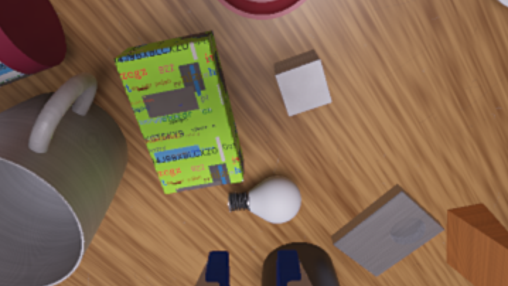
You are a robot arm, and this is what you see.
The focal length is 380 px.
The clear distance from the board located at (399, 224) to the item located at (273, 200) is 6 centimeters.
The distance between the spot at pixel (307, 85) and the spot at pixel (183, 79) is 8 centimeters.
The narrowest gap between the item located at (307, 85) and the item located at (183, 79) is 4 centimeters.
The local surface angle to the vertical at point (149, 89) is 90 degrees.
